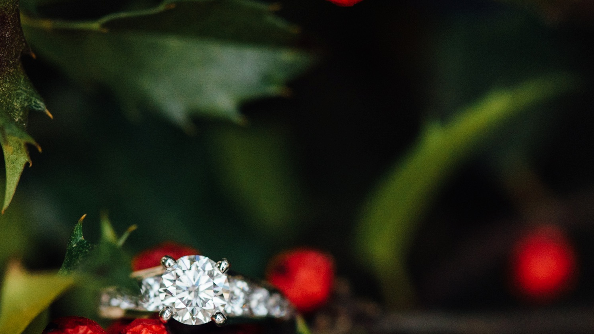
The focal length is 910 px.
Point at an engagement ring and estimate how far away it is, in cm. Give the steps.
Pixel: (196, 294)
Edges: (101, 292), (287, 299)
Apparent span = sqrt((287 - 101)^2 + (299 - 292)^2) = 186 px
Physical span: about 2.0 cm
Depth = focal length * physical span / apparent span = 910 * 2.0 / 186 = 9.8 cm
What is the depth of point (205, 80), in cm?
12.7
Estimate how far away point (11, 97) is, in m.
0.09
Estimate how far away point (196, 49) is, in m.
0.12
